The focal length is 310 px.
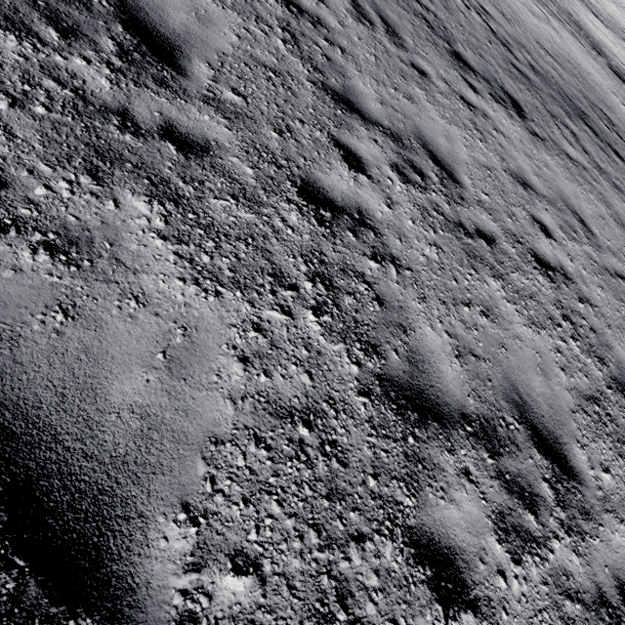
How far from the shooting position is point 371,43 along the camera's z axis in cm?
577

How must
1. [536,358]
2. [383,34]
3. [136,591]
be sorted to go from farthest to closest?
1. [383,34]
2. [536,358]
3. [136,591]

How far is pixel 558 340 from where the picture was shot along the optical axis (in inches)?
167

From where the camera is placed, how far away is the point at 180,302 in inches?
84.0

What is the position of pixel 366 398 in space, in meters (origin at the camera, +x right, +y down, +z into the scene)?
(0.43, 0.69, 2.50)

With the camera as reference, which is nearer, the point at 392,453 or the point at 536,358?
the point at 392,453

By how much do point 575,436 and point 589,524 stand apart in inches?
34.6

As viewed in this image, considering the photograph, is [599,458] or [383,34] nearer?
[599,458]

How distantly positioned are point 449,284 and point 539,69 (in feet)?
44.6

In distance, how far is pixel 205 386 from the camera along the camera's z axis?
1.98m

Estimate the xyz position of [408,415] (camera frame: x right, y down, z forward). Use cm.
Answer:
(81, 86, 262)

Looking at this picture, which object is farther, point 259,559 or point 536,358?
point 536,358

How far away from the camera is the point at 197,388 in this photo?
6.42 ft

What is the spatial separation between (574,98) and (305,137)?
15.0m

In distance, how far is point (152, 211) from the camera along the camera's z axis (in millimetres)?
2328

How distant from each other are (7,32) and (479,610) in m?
5.51

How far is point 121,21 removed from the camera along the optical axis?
303 centimetres

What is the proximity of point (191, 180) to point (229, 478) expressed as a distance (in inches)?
89.9

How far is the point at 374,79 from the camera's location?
516 centimetres

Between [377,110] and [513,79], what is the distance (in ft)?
25.6

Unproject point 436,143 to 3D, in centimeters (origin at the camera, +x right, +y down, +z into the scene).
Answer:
(205, -281, 519)

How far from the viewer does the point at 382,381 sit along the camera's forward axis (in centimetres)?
264

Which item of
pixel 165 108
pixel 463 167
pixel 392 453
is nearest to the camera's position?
pixel 392 453
